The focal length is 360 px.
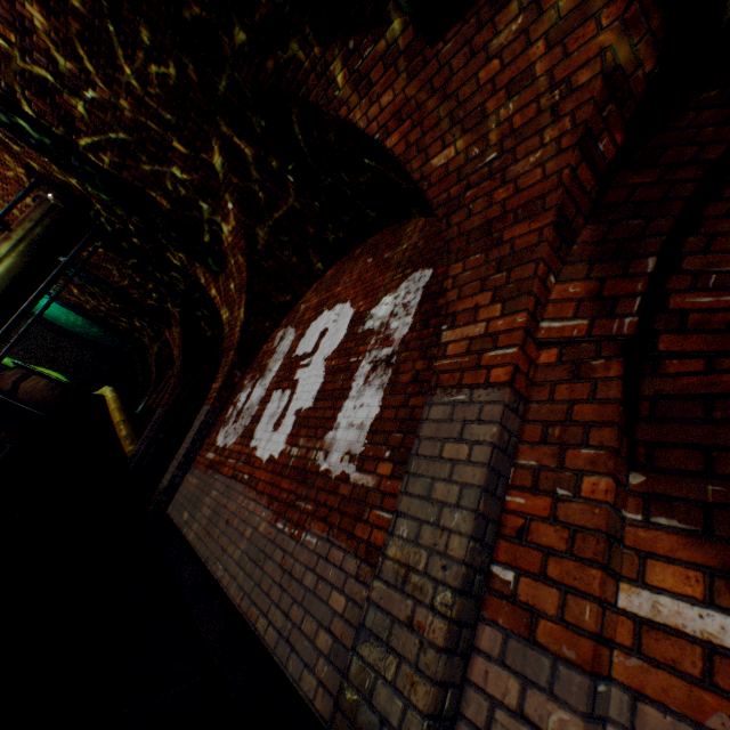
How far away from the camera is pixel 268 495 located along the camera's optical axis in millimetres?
3123

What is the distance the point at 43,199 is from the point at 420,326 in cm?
794

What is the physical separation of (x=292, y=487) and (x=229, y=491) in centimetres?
128

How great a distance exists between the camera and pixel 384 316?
328 centimetres

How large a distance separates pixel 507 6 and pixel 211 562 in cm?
446

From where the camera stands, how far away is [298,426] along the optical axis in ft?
11.2

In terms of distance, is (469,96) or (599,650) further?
(469,96)

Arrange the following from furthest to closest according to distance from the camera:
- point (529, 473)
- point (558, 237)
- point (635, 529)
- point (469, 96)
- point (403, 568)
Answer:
point (469, 96)
point (558, 237)
point (403, 568)
point (529, 473)
point (635, 529)

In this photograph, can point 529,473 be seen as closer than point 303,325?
Yes

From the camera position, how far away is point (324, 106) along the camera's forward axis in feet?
10.4

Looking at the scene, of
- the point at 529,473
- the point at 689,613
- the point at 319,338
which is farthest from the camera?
the point at 319,338

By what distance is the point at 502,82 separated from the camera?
6.82ft

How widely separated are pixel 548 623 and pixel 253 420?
3.81 meters

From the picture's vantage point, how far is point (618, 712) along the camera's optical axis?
1.03 metres

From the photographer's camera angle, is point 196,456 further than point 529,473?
Yes

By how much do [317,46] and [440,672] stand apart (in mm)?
3985

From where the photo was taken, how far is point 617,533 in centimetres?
120

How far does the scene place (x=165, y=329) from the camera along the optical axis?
10.8m

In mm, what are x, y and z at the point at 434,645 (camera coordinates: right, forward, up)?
(237, 1256, -963)

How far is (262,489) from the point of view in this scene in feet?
10.7

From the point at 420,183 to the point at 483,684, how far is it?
9.03 ft

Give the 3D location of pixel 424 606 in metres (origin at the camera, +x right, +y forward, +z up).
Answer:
(0.22, 1.35, -0.89)

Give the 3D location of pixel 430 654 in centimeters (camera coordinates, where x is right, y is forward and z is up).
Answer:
(22, 125, -99)
